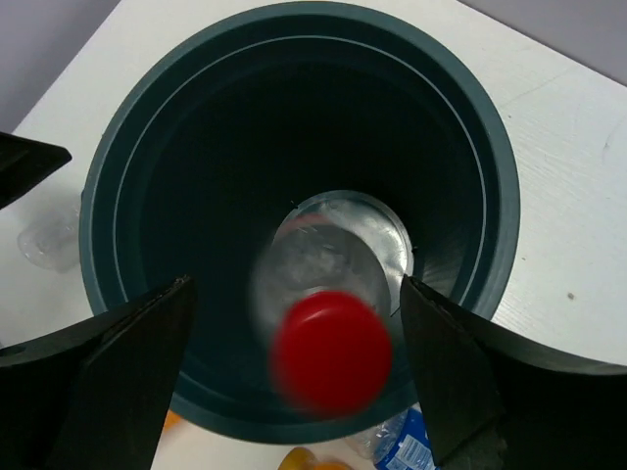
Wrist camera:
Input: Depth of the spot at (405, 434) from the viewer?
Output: 33.2 cm.
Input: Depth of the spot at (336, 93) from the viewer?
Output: 25.9 cm.
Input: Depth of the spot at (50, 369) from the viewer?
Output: 6.7 cm.
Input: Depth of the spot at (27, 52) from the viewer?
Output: 55.1 cm.
